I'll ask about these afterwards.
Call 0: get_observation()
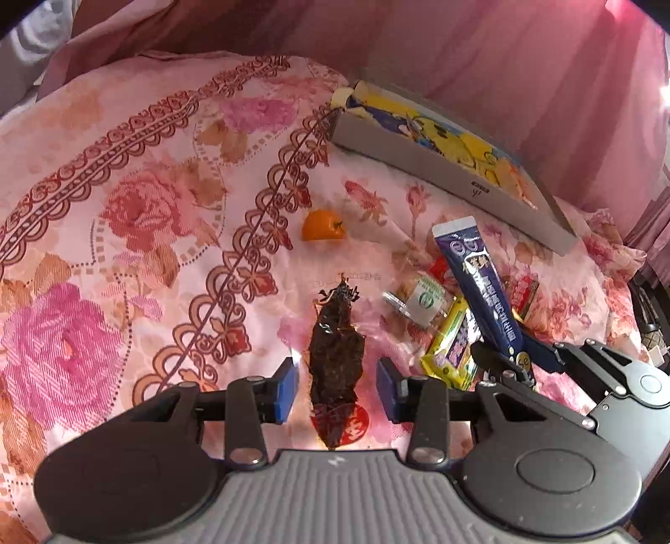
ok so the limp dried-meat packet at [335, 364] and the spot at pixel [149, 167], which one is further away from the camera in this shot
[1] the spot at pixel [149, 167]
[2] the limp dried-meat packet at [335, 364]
[1]
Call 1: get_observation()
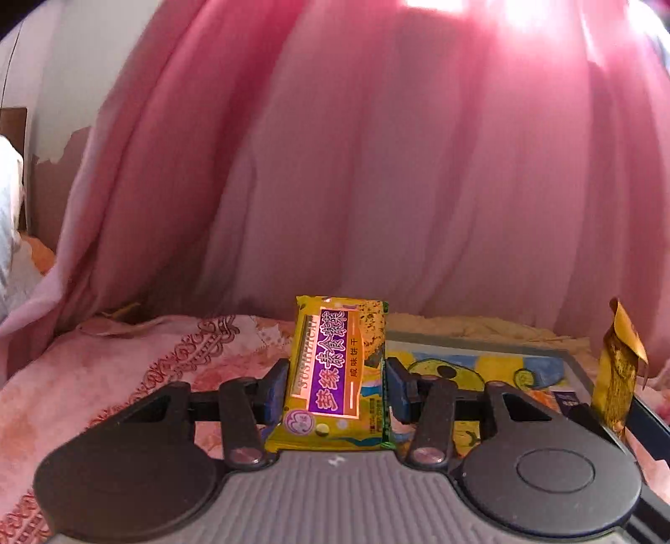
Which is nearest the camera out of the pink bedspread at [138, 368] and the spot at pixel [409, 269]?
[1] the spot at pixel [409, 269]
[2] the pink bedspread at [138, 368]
[2]
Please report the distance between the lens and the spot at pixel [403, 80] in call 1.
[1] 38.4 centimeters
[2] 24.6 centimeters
[1]
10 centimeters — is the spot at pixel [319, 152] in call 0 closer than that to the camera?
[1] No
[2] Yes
[1]
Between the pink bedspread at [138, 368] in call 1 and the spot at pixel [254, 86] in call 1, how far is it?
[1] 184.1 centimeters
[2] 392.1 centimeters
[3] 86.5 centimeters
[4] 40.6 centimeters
[4]
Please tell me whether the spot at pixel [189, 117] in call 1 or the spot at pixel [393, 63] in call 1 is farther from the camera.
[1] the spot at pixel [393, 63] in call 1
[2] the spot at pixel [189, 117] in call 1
[1]
